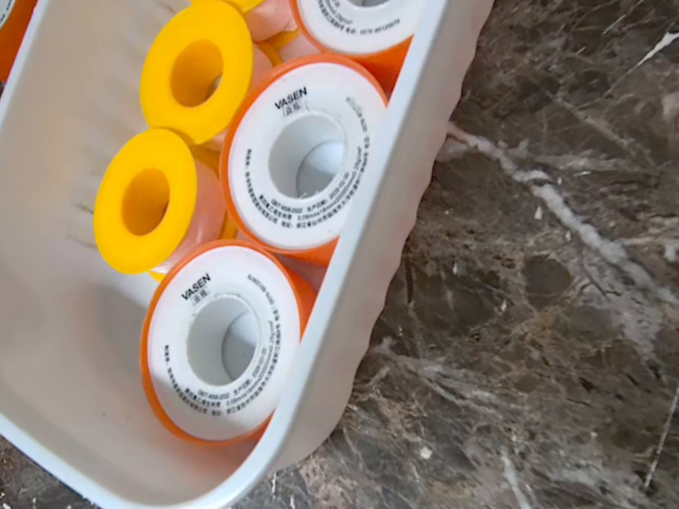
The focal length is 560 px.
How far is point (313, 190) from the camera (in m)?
0.220
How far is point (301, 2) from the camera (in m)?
0.220
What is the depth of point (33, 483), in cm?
27.0
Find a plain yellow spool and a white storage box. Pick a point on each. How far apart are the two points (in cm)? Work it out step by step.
Plain yellow spool: pixel (196, 79), depth ≈ 24.7 cm
White storage box: pixel (40, 317), depth ≈ 24.7 cm
Offset across the image ≈ 11.9 cm
Depth offset = 24.7 - 24.7 = 0.0 cm
Distance = √(offset across the image² + depth offset²) = √(11.9² + 0.0²) = 11.9 cm
